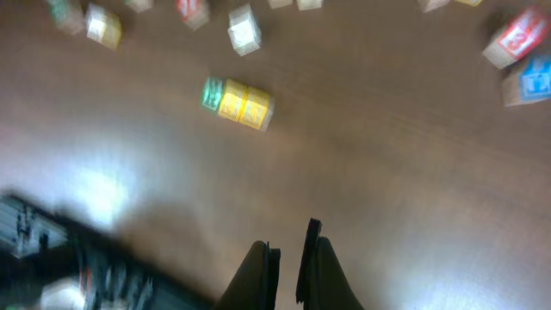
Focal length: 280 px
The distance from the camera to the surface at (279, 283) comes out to 38.0 centimetres.
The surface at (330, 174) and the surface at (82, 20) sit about 46.8 centimetres from each other.
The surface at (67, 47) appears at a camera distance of 46.9 centimetres.
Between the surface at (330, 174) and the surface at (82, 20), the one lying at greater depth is the surface at (82, 20).
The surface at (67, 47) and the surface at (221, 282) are 46.1 centimetres apart.
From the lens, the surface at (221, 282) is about 40.0 centimetres away.
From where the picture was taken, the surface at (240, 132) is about 39.4 centimetres away.
